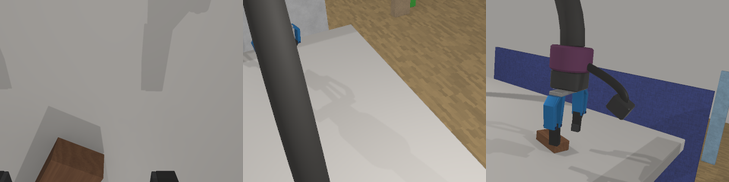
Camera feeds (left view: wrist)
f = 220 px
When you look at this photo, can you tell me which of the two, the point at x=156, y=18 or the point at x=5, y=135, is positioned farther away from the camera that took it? The point at x=5, y=135
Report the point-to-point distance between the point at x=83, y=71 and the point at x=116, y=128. 1.6 inches
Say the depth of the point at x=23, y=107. 4.8 inches
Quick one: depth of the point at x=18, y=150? 5.4 inches
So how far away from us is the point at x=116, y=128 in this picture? 5.2 inches
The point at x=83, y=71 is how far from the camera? 4.4 inches
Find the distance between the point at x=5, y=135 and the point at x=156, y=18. 4.3 inches
